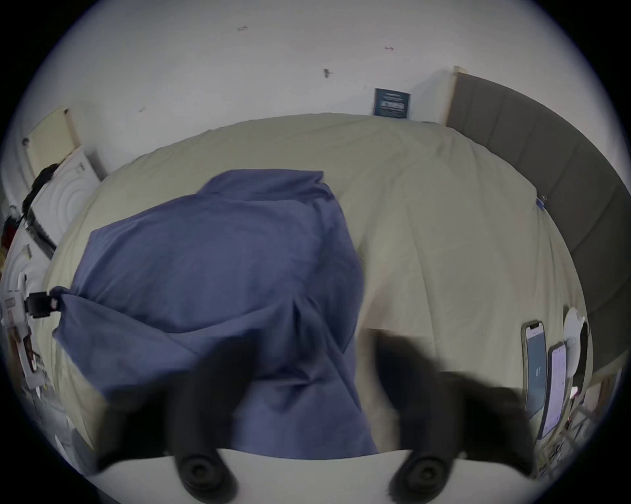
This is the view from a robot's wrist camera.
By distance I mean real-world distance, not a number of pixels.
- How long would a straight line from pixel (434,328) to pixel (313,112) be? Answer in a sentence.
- A string stretched from pixel (434,328) to pixel (313,112) would measure 92.3 centimeters.
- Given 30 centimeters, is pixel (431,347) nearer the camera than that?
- yep
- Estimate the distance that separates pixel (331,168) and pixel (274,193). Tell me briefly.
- Going straight from pixel (331,168) to pixel (274,193) covers 11.5 centimeters.
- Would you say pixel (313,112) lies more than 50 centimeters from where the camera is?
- yep
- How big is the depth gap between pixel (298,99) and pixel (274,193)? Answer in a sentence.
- The depth offset of pixel (298,99) relative to pixel (274,193) is 36.5 centimeters.
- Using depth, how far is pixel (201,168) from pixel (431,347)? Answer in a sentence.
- Measured point to point, pixel (201,168) and pixel (431,347) are 54.6 centimeters apart.
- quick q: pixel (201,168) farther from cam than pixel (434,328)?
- yep
